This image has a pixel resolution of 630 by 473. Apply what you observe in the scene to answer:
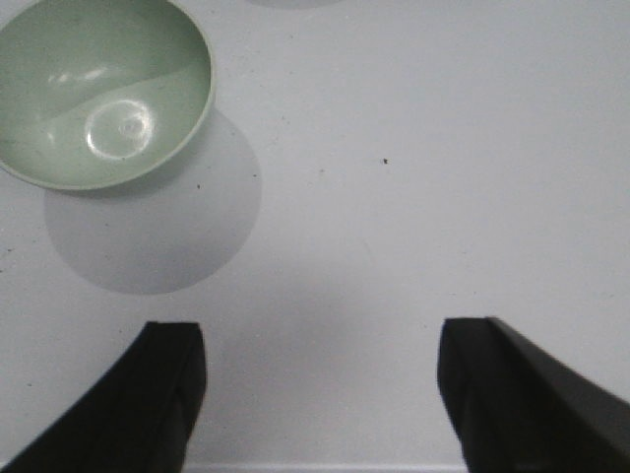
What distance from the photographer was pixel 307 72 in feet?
1.149

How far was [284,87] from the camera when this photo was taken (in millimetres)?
346

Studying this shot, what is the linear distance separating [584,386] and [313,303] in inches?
8.58

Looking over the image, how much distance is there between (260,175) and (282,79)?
7.7cm

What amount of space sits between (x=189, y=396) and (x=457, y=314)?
0.228 meters

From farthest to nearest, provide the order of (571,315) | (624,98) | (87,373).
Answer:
(624,98) > (571,315) > (87,373)

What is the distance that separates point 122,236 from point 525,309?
25.3 cm

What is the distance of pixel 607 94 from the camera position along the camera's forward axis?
1.163 feet

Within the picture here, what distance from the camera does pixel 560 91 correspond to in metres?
0.353

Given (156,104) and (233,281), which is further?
(156,104)

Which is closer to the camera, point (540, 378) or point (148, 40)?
point (540, 378)

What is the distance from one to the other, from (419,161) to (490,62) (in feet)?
0.330

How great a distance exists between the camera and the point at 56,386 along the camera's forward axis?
0.273 metres

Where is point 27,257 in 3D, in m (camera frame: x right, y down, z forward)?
(-0.173, 0.020, 0.297)

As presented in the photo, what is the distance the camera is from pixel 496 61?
0.360 meters

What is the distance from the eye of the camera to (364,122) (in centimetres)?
33.7

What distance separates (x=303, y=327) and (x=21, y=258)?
0.579 feet

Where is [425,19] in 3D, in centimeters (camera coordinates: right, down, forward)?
(8.6, -15.6, 37.1)

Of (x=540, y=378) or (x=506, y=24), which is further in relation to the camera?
(x=506, y=24)

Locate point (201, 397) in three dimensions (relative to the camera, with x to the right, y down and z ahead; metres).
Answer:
(-0.024, 0.038, 0.106)

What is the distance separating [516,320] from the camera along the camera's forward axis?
296mm

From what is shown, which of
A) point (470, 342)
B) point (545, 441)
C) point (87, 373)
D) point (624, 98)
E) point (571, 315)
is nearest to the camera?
point (545, 441)

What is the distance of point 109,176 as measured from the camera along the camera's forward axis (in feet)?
1.042
